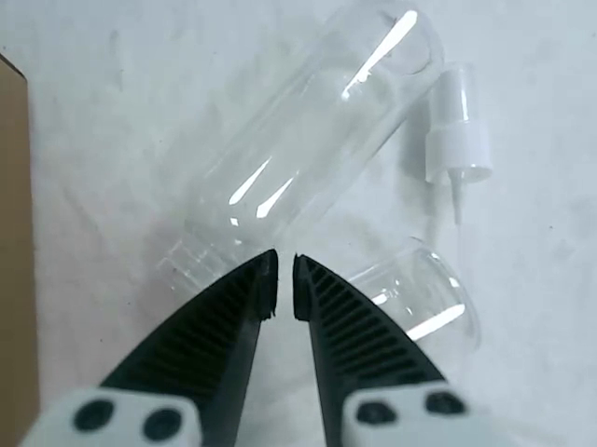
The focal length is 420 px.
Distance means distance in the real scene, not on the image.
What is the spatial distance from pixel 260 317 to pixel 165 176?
72 mm

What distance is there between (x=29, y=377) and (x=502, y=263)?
17.7cm

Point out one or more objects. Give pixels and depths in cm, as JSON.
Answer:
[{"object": "bench", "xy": [139, 93], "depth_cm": 16.8}]

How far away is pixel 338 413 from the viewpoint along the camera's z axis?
0.080 m

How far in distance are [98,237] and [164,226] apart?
0.024 meters

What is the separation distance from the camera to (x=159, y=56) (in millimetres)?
172

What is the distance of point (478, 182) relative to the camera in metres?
0.169

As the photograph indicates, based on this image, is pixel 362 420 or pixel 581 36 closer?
pixel 362 420

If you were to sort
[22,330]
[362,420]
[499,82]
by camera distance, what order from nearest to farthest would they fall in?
[362,420]
[22,330]
[499,82]

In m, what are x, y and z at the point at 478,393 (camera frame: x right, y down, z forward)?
(0.063, 0.062, 0.155)

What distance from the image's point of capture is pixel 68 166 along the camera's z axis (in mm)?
161

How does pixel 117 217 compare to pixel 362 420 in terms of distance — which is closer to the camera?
pixel 362 420

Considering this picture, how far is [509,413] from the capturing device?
0.154 meters

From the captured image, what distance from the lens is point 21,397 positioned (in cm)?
14.1

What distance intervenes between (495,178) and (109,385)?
6.02 inches

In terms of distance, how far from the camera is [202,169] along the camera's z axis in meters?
0.164

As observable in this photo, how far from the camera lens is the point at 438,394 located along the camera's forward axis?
8.0 cm

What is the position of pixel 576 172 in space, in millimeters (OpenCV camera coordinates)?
(110, -21, 173)
